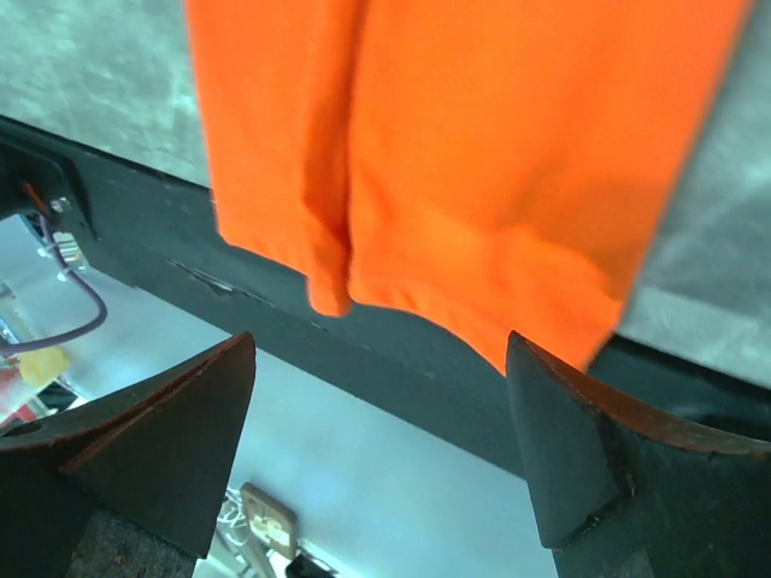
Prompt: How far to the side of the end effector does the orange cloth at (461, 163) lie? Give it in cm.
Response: 2.8 right

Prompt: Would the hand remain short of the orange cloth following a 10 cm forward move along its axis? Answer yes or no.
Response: No

